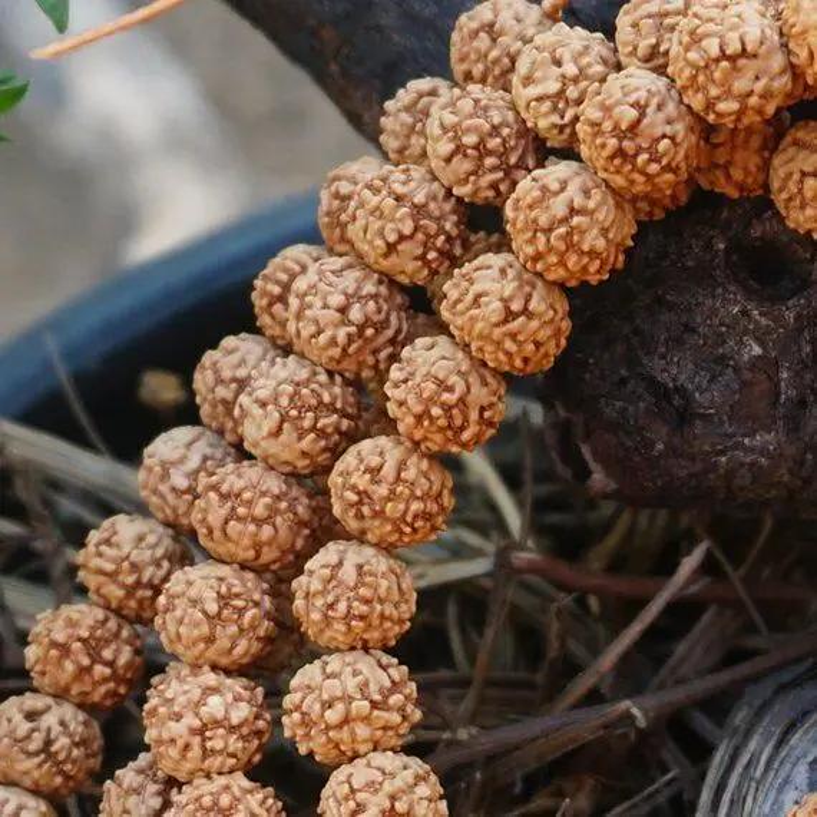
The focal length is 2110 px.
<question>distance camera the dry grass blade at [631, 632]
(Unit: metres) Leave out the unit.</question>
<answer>0.141</answer>
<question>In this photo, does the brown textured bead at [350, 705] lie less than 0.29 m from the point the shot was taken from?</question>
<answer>Yes.</answer>
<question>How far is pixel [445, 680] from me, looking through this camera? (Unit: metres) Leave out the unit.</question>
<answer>0.153</answer>
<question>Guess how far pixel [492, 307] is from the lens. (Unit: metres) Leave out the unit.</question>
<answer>0.124</answer>
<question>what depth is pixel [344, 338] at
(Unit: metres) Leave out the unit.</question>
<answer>0.128</answer>
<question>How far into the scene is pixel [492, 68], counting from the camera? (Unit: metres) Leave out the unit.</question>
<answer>0.130</answer>
